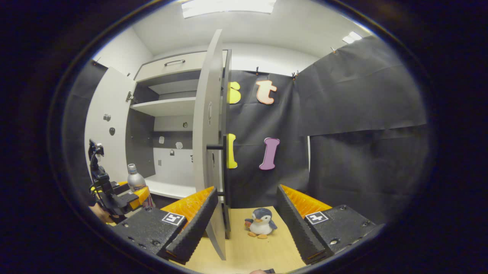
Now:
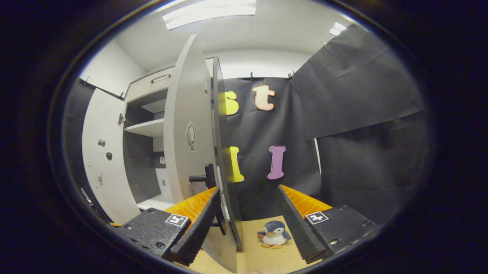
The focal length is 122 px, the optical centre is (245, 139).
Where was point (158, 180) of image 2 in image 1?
[154, 159]
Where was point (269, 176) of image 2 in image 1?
[261, 166]
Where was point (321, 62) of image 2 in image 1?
[326, 66]
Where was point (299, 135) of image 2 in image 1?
[293, 131]
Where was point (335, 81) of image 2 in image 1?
[336, 86]
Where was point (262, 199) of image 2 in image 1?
[251, 188]
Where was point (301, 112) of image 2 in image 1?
[299, 110]
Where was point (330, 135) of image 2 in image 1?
[323, 135]
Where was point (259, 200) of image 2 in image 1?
[248, 188]
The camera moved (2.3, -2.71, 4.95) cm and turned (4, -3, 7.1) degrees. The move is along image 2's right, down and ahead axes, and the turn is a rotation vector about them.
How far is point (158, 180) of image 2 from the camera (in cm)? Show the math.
Same point in image 1: (154, 159)
Lens distortion: too large to triangulate
Depth by eye ~ 56.7 cm
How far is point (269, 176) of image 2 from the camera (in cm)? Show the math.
Same point in image 1: (261, 166)
Lens distortion: too large to triangulate
Depth by eye ~ 88.4 cm
